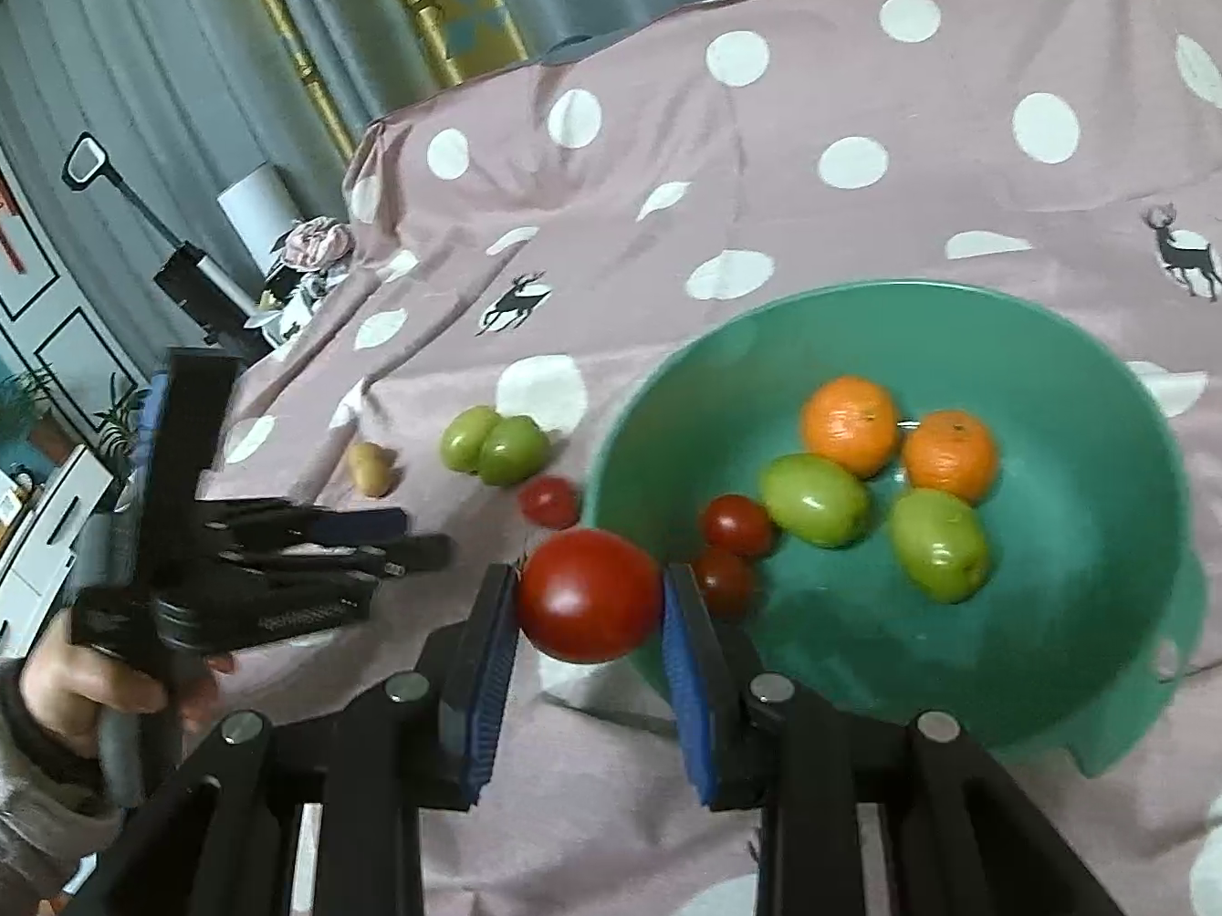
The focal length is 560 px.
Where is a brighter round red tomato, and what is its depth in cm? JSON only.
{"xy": [588, 588], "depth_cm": 10.6}
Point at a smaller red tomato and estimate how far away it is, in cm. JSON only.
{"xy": [735, 522], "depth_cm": 22.4}
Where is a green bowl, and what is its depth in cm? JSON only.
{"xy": [1059, 592], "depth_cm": 15.4}
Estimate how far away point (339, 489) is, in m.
0.386
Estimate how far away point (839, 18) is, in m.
0.422
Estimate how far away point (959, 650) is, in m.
0.164
